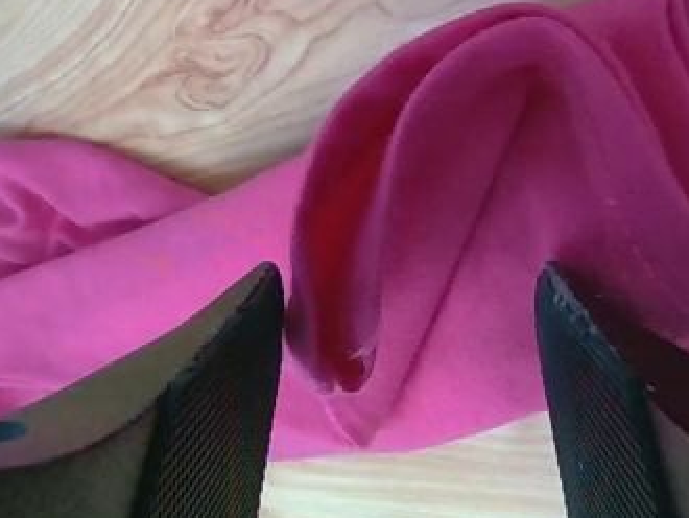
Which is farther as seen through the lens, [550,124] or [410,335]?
[410,335]

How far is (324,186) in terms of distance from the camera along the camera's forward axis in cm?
13.9

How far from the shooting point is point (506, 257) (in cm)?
14.6

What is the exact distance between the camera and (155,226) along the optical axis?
0.239 m

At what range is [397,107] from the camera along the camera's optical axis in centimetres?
13.2

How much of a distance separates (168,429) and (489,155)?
7.4 centimetres

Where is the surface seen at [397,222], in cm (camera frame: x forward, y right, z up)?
(14.0, 0.9, 0.6)

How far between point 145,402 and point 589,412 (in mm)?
57

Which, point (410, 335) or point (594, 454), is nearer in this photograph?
point (594, 454)

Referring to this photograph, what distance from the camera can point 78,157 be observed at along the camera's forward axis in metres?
0.278

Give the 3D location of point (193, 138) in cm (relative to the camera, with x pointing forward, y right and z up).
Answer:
(24.8, -4.5, 3.7)

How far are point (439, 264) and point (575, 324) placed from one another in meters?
0.039

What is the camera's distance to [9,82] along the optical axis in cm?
30.2

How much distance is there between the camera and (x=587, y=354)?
108mm

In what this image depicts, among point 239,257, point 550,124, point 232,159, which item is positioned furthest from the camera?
point 232,159

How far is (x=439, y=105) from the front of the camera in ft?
0.407

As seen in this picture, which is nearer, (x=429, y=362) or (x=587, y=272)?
(x=587, y=272)

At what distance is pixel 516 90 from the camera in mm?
127

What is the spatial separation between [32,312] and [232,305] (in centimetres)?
18.9

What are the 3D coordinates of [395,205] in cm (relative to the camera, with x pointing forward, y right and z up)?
(13.6, 0.9, 0.9)

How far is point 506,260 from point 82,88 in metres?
0.181

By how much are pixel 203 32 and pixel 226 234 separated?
0.188ft

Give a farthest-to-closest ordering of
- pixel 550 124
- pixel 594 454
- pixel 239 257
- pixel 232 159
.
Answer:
1. pixel 232 159
2. pixel 239 257
3. pixel 550 124
4. pixel 594 454
